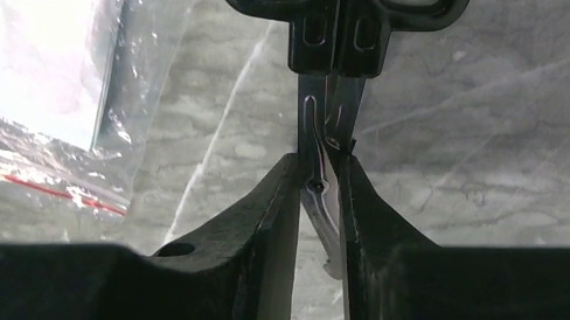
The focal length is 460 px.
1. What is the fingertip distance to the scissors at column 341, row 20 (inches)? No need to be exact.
2
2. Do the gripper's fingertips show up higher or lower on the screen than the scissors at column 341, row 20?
lower
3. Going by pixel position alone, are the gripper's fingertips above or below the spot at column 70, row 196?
above
